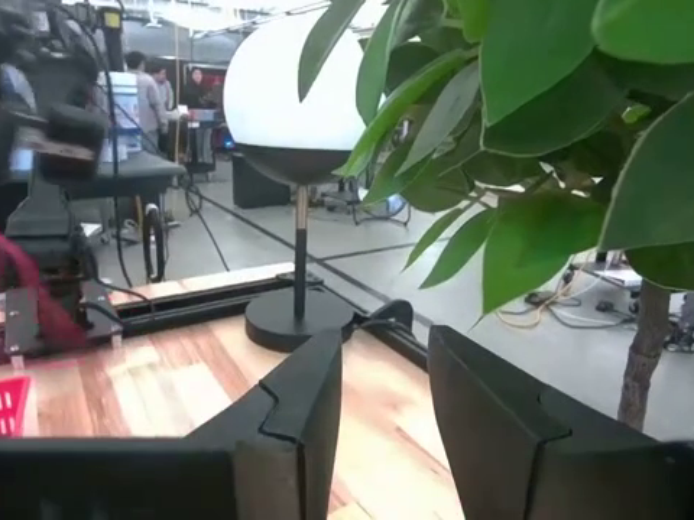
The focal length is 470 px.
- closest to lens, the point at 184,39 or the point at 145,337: The point at 145,337.
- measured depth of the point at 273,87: 521 millimeters.
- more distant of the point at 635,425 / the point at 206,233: The point at 206,233.
